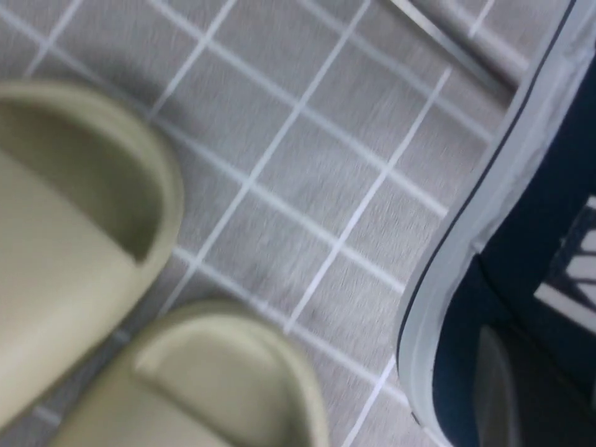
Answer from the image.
From the viewpoint of this photo, the point at (374, 310) is 10 inches away.
The z-distance from the camera to the point at (144, 87) is 10 inches.
The distance from the camera to the point at (312, 143) is 10 inches.
